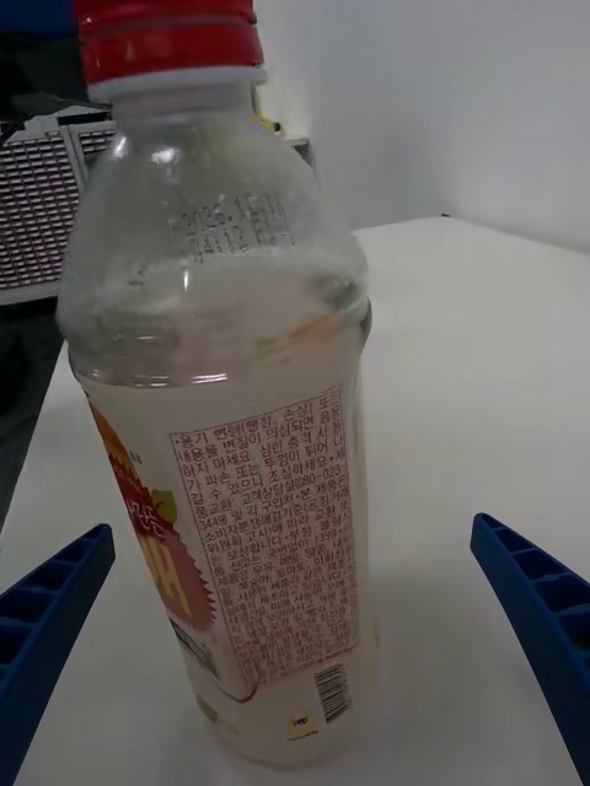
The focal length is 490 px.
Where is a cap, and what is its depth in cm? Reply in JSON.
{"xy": [111, 39], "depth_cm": 7.4}
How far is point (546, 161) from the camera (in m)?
0.601
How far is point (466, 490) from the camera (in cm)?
25.0
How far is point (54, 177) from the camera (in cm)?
284.7
